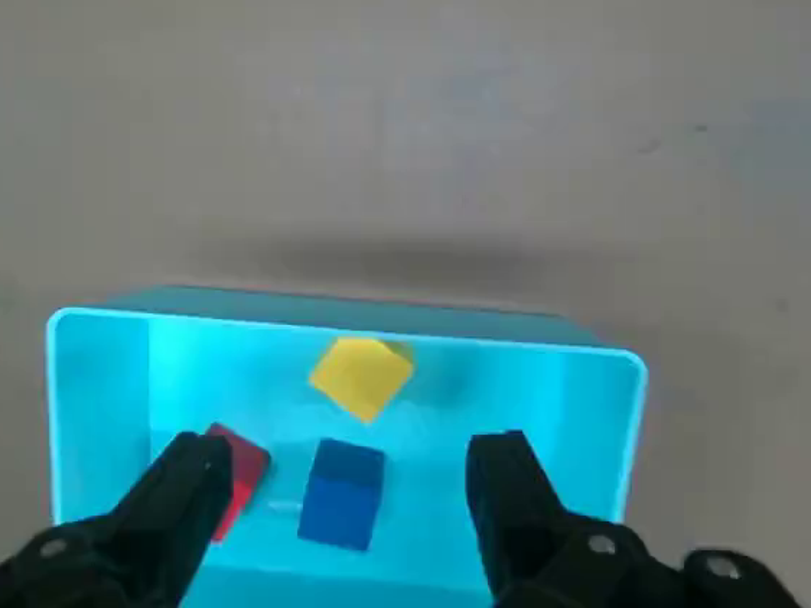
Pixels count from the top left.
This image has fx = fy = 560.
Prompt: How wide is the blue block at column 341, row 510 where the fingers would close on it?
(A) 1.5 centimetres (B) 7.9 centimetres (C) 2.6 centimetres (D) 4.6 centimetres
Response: (D) 4.6 centimetres

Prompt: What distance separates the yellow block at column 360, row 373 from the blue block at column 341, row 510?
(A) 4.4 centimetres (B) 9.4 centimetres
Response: (B) 9.4 centimetres

